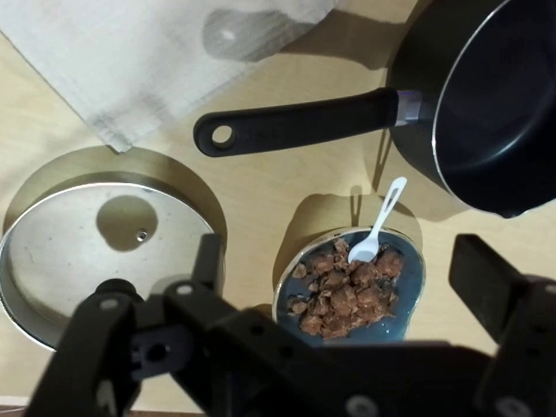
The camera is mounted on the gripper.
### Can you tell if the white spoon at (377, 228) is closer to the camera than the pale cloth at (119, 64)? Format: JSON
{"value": false}

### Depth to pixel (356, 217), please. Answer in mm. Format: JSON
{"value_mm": 465}

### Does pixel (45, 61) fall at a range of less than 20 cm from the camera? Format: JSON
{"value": false}

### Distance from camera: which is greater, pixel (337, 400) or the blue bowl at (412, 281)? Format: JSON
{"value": "blue bowl at (412, 281)"}

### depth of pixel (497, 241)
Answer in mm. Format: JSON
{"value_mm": 540}

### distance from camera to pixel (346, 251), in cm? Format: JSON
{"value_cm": 46.2}

